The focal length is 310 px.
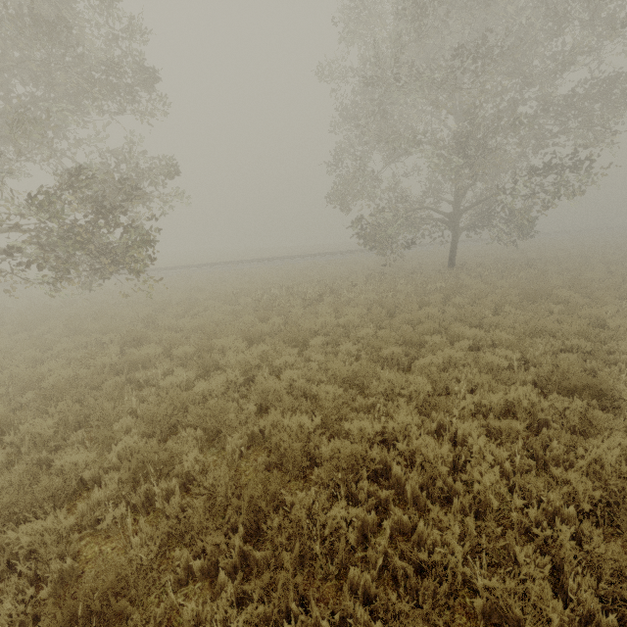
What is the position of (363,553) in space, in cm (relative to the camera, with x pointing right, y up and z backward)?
(55, -263, -344)

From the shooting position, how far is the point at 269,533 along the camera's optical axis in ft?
10.6

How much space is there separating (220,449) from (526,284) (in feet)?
45.3

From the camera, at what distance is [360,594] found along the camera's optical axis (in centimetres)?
285

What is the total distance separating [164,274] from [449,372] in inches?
1012

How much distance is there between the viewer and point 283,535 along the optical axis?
3037mm

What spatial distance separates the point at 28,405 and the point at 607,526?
10202 mm

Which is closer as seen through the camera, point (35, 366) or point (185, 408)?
point (185, 408)

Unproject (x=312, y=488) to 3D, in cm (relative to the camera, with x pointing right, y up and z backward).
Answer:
(-2, -214, -383)

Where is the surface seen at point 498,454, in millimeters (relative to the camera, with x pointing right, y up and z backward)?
(2446, -1862, -4152)

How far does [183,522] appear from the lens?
3.51 metres

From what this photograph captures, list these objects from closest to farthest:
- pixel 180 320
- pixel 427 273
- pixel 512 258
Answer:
pixel 180 320 → pixel 427 273 → pixel 512 258

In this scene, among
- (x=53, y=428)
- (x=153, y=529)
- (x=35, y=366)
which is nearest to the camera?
(x=153, y=529)

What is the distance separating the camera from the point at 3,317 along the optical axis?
14484 millimetres

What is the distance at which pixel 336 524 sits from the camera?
3633 millimetres

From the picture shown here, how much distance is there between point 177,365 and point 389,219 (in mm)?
15541

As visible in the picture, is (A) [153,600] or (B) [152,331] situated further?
(B) [152,331]

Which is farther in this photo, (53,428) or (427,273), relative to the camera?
(427,273)

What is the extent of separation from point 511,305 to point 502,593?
1003 centimetres

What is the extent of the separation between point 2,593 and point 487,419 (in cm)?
642

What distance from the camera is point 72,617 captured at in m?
2.58

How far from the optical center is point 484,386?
5762 mm
